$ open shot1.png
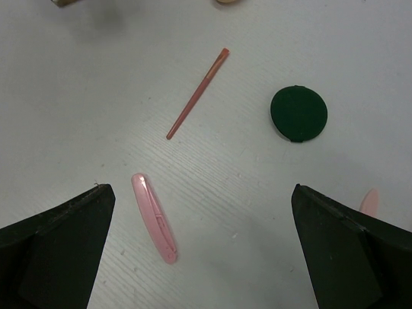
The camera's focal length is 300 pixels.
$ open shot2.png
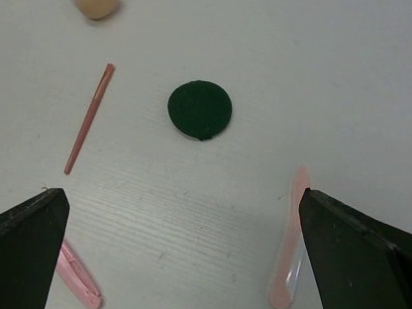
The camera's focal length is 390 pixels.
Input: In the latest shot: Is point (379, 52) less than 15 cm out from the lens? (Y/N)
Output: N
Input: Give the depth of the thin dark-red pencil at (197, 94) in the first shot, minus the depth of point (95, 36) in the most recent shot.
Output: -7.2 cm
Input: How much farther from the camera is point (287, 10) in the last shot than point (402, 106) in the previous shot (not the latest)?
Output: 8.3 cm
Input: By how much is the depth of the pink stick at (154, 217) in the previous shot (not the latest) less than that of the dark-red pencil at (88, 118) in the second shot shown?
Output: 6.8 cm
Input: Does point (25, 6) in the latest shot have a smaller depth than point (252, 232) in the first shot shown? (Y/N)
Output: N
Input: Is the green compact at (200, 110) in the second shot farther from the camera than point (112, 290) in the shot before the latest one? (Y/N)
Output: Y
